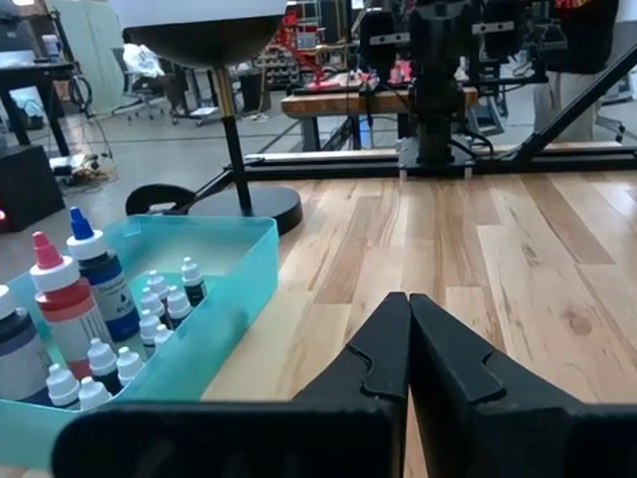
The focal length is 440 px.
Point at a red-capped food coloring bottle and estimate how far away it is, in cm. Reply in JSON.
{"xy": [66, 299], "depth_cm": 31.5}
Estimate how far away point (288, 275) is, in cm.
47.3
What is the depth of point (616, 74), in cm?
66.7
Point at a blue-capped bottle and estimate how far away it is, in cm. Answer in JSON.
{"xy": [98, 261], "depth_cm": 35.8}
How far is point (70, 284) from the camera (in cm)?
31.8
